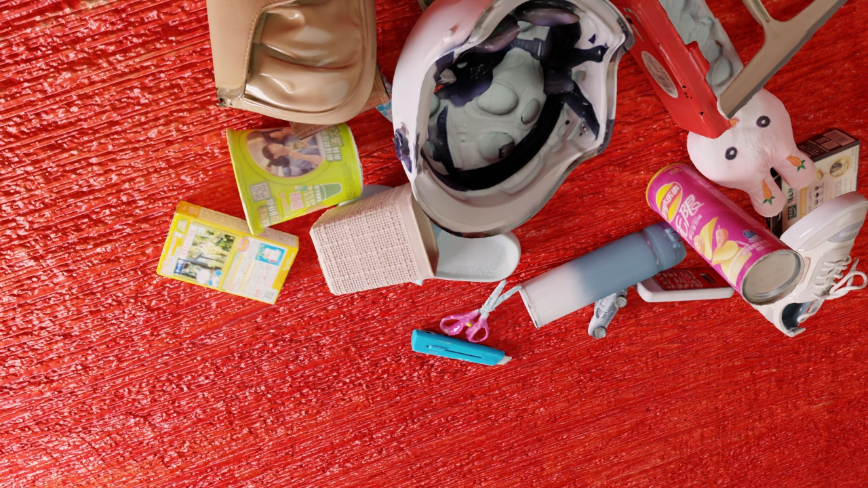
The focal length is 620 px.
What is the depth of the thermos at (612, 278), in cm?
81.9
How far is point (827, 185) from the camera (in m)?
0.785
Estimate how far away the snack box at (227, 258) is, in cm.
72.4
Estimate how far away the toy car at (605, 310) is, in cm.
86.9
